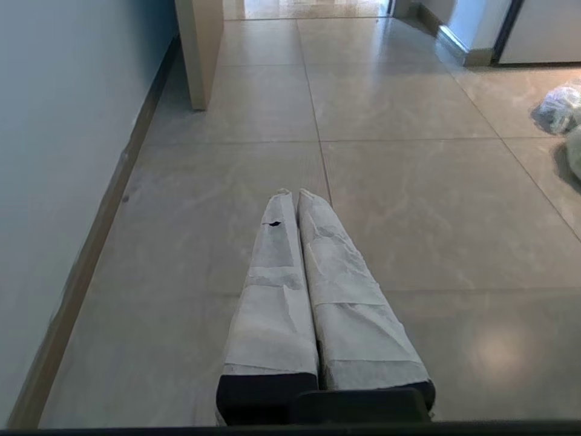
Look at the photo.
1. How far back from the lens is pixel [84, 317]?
82.6 cm
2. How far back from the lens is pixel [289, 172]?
121.9 cm
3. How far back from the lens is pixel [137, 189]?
113.7 cm
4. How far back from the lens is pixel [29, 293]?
67.7 cm
